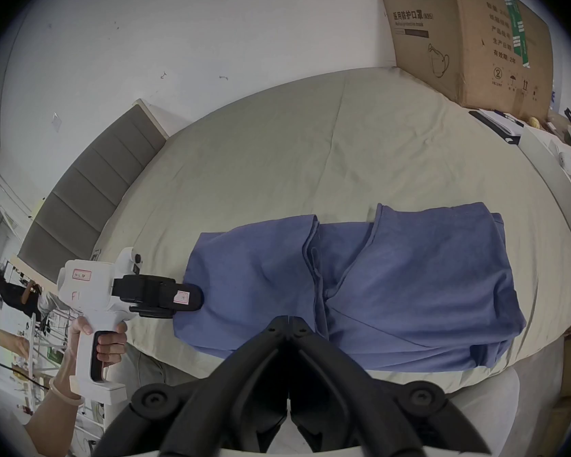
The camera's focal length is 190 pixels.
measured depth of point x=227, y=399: 4.2 centimeters
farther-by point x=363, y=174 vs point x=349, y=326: 12.4 centimeters
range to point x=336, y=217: 25.9 centimeters
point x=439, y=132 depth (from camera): 29.3 centimeters
